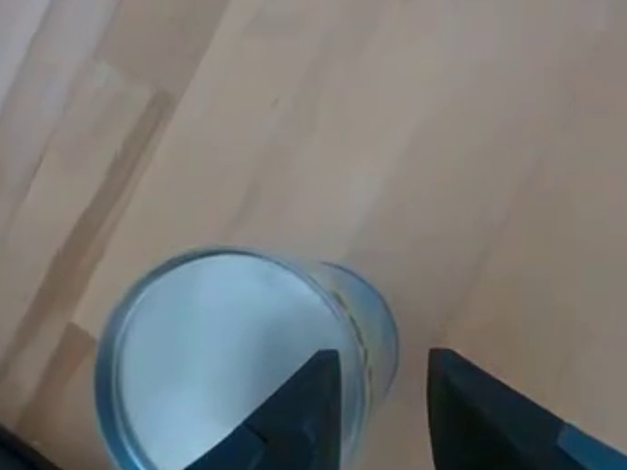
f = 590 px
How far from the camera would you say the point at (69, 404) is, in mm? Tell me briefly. I'd estimate 250 mm.
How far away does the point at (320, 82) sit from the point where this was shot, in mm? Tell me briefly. I'd say 238 mm.
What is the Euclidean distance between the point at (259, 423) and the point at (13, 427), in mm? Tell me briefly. Roughly 231 mm in a straight line.
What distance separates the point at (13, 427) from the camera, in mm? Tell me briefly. Somewhere near 255 mm.
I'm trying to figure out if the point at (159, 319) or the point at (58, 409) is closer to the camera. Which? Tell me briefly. The point at (159, 319) is nearer.
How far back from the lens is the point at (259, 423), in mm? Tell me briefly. 73 mm from the camera.
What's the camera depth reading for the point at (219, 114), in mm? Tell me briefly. Approximately 246 mm.
